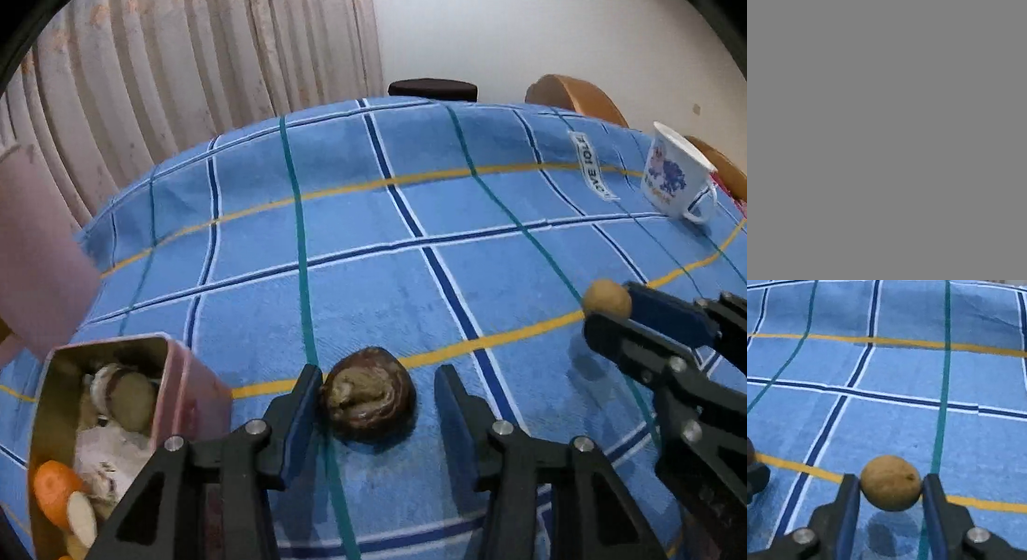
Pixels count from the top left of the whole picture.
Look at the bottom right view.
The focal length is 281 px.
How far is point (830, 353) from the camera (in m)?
0.269
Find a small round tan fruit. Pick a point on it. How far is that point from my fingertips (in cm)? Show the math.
Where the fingertips would meet: pixel (890, 490), depth ≈ 12.9 cm
Small round tan fruit: pixel (891, 483), depth ≈ 11.3 cm
Ahead = object depth − fingertip depth = 11.3 − 12.9 = -1.6 cm
Right of the fingertips ≈ 0.0 cm
Down from the fingertips ≈ -0.7 cm
Straight-line distance = √(ahead² + right² + down²) = √((-1.6)² + 0.0² + (-0.7)²) = 1.7 cm
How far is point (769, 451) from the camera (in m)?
0.180
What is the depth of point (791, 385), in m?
0.236
